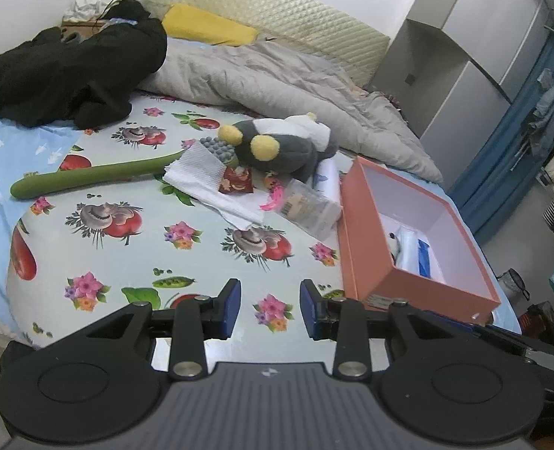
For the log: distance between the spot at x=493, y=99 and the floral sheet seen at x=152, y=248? Just about 104.2 inches.
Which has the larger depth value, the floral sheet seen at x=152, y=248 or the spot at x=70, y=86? The spot at x=70, y=86 is the more distant one.
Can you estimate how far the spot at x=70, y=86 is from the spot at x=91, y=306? The distance is about 19.7 inches.
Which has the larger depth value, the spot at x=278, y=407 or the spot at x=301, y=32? The spot at x=301, y=32 is farther.
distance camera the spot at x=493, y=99 The camera is 65.7 inches from the spot at x=493, y=99.
